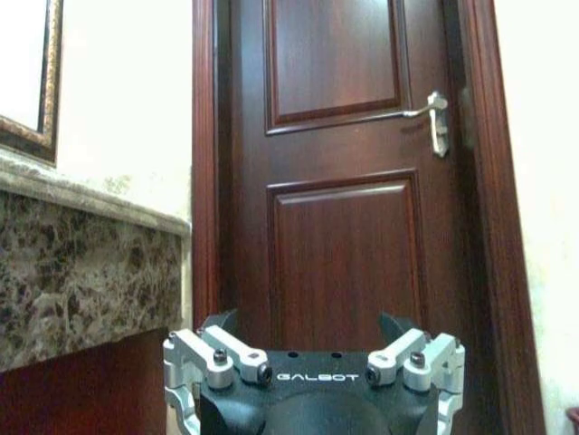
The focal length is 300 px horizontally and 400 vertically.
### Would you say the surface at [462, 263] is behind the surface at [42, 210], depth-wise, from the camera's view? Answer in JSON.
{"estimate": true}

### Would you say the surface at [94, 352] is behind the surface at [387, 183], depth-wise, from the camera's view? Answer in JSON.
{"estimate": false}

### So is the surface at [489, 126] further from the camera than 40cm, would you say? Answer in JSON.
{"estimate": true}

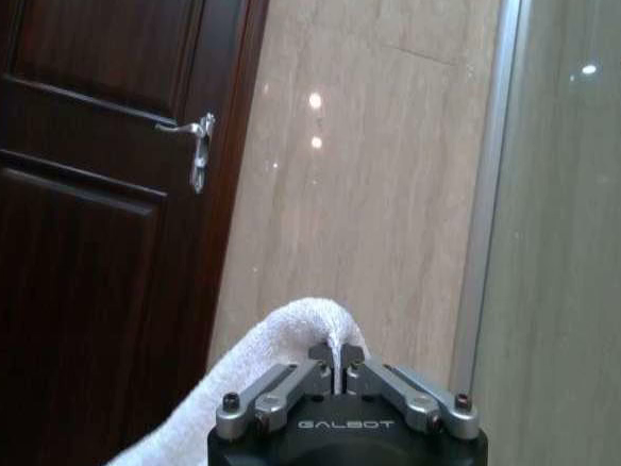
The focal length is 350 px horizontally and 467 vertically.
### So is the surface at [84, 138] further from the camera than 200cm, would you say? Answer in JSON.
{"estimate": false}

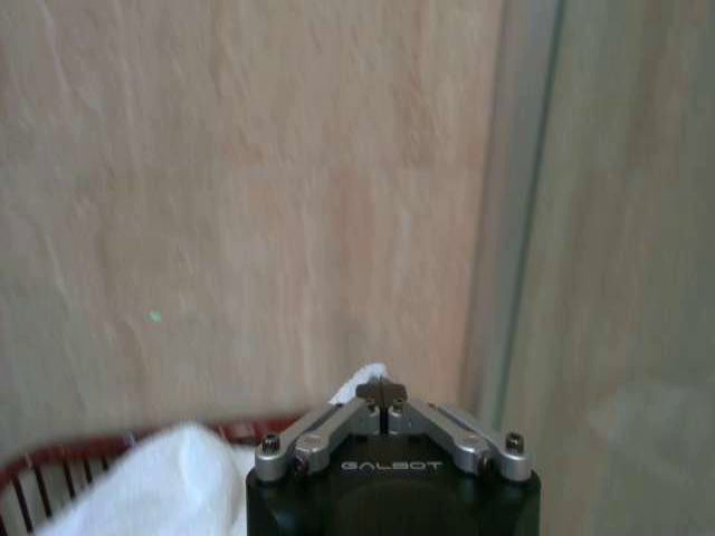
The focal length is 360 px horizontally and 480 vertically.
### So is the surface at [657, 115] further from the camera than 29cm, would you say? Answer in JSON.
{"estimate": true}

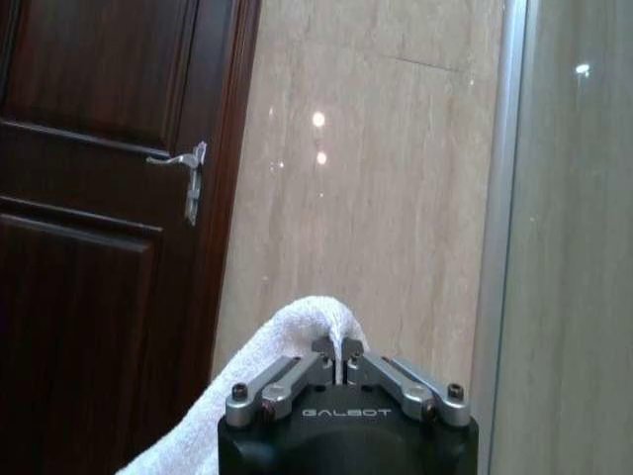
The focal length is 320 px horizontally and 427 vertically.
### So is the surface at [137, 358] further from the camera than 50cm, would you say? Answer in JSON.
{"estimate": true}

